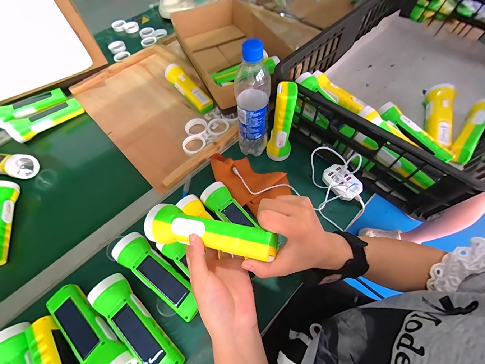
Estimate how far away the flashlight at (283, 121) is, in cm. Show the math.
Endpoints: (287, 81), (277, 161)
Real size ≈ 15.7 cm
Apparent size = sqrt((287 - 277)^2 + (161 - 81)^2) = 81 px
Focal length ≈ 220 px
Distance from the camera = focal length * real size / apparent size = 220 * 15.7 / 81 = 42.6 cm
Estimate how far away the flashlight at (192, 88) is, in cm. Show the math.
Endpoints: (167, 66), (209, 110)
Real size ≈ 16.5 cm
Apparent size = sqrt((209 - 167)^2 + (110 - 66)^2) = 61 px
Distance from the camera = focal length * real size / apparent size = 220 * 16.5 / 61 = 59.5 cm
